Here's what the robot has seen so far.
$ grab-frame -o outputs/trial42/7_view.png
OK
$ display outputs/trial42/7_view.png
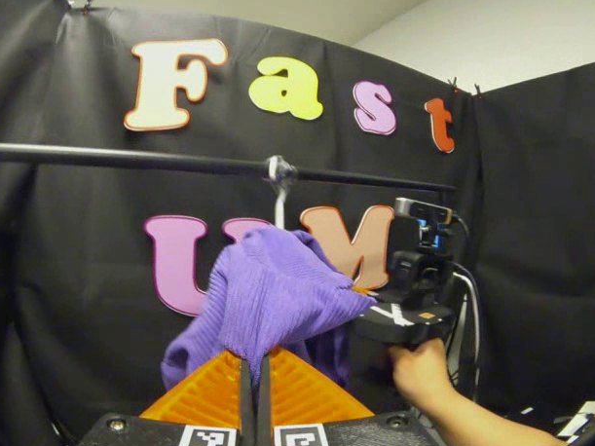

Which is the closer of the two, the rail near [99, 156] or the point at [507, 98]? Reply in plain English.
Of the point at [507, 98] and the rail near [99, 156], the one nearer the lens is the rail near [99, 156].

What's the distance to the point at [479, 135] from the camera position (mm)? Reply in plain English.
From where the picture was taken, the point at [479, 135] is about 1044 mm away.

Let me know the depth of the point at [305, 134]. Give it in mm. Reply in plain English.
The distance between the camera and the point at [305, 134] comes out to 829 mm.

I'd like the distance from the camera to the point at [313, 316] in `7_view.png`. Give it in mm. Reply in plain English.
Seen from the camera, the point at [313, 316] in `7_view.png` lies at a depth of 150 mm.

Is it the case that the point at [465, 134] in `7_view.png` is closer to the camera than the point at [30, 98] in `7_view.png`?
No

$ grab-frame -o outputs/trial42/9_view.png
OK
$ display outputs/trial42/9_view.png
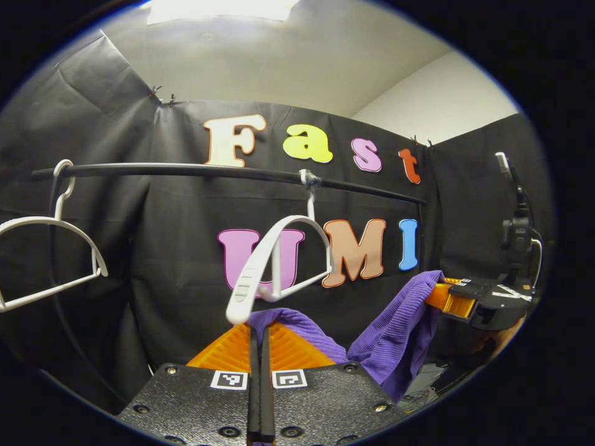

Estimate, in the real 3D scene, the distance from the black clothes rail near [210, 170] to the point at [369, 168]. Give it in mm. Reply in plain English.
The segment joining the black clothes rail near [210, 170] and the point at [369, 168] has a length of 856 mm.

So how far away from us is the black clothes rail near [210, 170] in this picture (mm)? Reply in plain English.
The black clothes rail near [210, 170] lies at roughly 223 mm from the camera.

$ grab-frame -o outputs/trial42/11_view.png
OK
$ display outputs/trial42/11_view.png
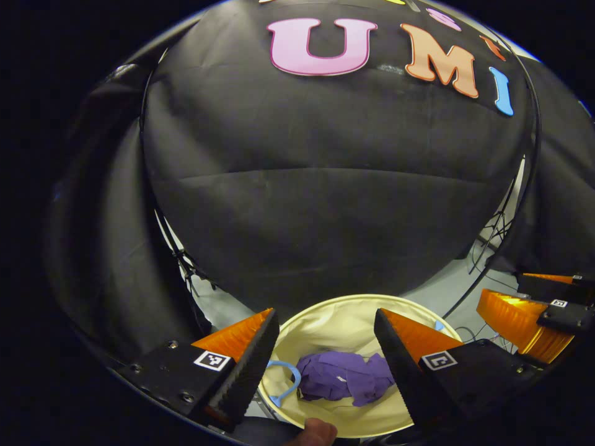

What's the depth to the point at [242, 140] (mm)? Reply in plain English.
From where the picture was taken, the point at [242, 140] is about 419 mm away.

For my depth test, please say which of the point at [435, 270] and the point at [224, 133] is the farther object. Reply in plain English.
Between the point at [435, 270] and the point at [224, 133], the greater distance from the camera belongs to the point at [435, 270].

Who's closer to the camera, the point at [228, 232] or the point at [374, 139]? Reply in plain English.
Between the point at [228, 232] and the point at [374, 139], the one that comes first in depth is the point at [374, 139].

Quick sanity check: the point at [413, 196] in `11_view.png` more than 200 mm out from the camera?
Yes

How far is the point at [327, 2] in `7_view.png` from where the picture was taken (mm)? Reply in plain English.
The camera sees the point at [327, 2] in `7_view.png` at a depth of 1704 mm.

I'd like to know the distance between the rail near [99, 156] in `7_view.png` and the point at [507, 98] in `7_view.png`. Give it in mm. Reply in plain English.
From the rail near [99, 156] in `7_view.png` to the point at [507, 98] in `7_view.png` it is 1594 mm.

